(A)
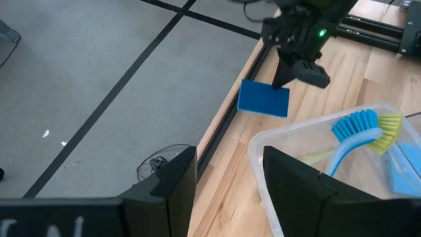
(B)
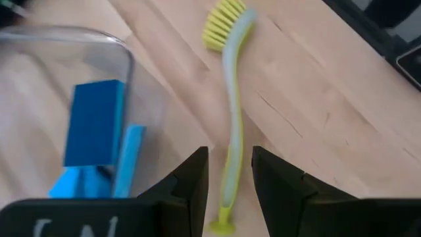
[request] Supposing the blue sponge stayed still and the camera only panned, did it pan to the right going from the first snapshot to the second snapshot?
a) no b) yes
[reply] b
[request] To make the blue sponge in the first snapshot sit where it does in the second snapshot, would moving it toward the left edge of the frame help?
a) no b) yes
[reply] b
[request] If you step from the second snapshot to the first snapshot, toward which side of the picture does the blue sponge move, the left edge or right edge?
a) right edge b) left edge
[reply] a
